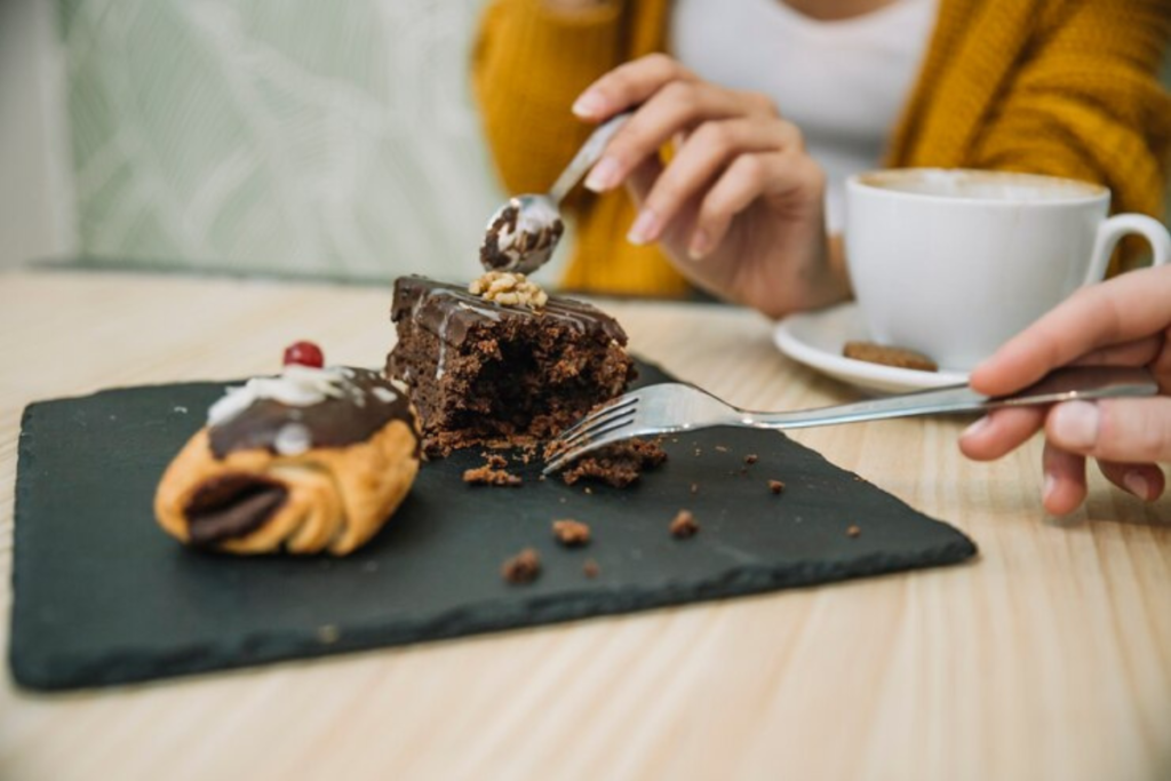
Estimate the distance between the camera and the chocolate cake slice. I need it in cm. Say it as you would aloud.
fifty-five centimetres
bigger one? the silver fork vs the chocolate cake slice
the silver fork
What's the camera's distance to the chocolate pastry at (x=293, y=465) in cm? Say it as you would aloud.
forty-three centimetres
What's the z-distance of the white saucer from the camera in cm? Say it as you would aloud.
fifty-nine centimetres
